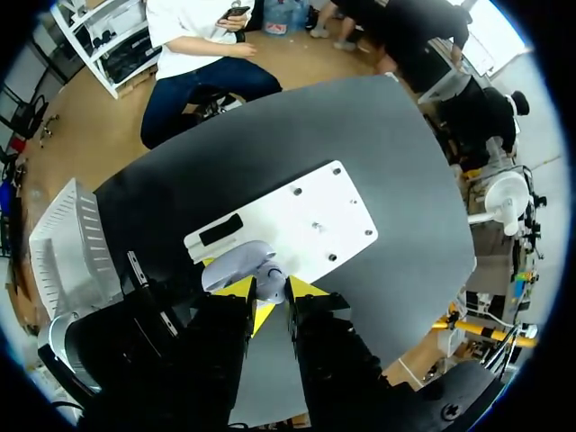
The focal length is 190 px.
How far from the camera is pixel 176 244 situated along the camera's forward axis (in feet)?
0.923

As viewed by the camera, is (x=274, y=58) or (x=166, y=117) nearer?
(x=166, y=117)

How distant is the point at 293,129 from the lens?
0.331 meters

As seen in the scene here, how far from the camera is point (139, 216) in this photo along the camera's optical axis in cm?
27.9

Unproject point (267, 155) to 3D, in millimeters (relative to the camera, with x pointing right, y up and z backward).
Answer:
(-17, 94, -318)

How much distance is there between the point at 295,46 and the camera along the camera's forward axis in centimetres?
128.3

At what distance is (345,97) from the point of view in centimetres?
35.8

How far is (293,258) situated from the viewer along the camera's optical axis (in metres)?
0.291

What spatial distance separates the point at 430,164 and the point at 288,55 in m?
1.542

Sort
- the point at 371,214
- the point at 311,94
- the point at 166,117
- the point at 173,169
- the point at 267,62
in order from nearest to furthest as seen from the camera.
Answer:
the point at 173,169
the point at 371,214
the point at 311,94
the point at 166,117
the point at 267,62

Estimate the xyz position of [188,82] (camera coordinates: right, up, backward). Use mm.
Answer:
(-385, 553, -624)

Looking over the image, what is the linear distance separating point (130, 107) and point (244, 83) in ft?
4.027

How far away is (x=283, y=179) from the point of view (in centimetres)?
31.4

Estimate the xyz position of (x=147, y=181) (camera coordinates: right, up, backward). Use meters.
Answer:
(-0.240, 0.052, -0.289)

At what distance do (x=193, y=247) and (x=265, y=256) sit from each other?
21.1cm

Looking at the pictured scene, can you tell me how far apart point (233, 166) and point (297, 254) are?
0.580 ft

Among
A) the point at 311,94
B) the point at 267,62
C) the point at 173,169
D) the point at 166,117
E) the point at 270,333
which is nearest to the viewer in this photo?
the point at 270,333

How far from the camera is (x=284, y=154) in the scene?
0.321 metres

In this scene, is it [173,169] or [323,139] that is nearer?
[173,169]

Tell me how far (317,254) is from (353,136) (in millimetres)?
241

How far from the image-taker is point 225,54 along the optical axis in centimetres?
59.0

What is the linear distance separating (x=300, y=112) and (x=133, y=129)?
1.402 metres
